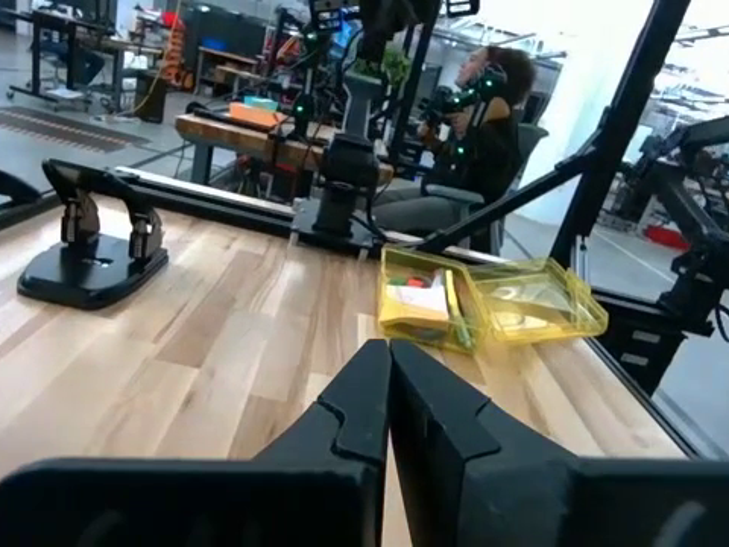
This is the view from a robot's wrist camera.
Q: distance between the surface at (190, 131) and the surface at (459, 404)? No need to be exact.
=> Roughly 1848mm
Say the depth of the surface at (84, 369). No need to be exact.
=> Roughly 363mm
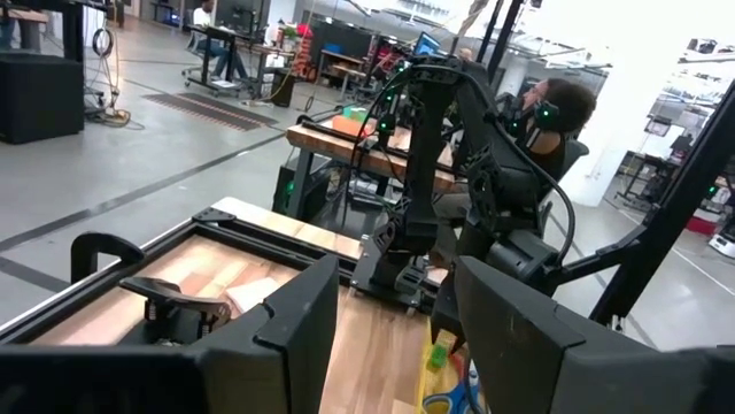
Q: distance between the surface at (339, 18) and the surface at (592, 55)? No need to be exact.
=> Roughly 3239mm
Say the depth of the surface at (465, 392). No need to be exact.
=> Roughly 484mm
